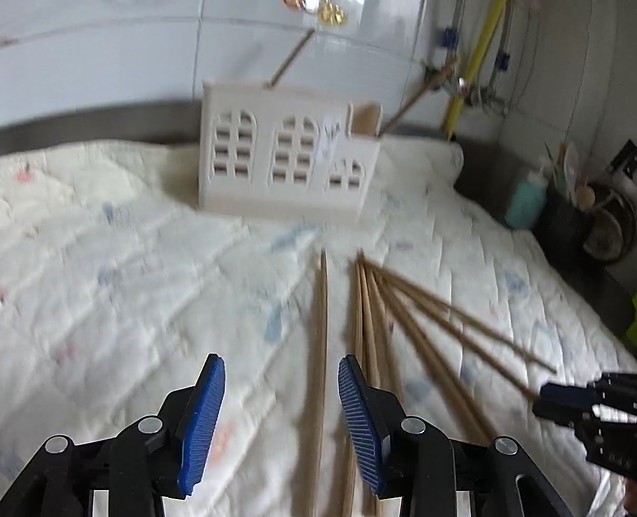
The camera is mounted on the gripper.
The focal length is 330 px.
Input: ok so the single chopstick @ (319, 362) and the spot at (213, 83), which one is further away from the camera in this shot
Output: The spot at (213, 83).
Input: distance from the single chopstick @ (319, 362) to the counter @ (67, 124)?
Output: About 0.377 m.
Input: How far from the camera would you say the spot at (341, 158) is?
Output: About 0.332 m.
Input: From the camera, how far is the counter @ (67, 124)?
Output: About 0.274 m.
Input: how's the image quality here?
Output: It's a bit soft and hazy, but the main objects are still easy to make out.
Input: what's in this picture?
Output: A robot gripper's black and blue fingers are in front of several thin wooden sticks on a white quilted cloth, with a white perforated basket holding more sticks behind them.
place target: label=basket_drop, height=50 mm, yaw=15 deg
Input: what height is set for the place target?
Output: 50 mm
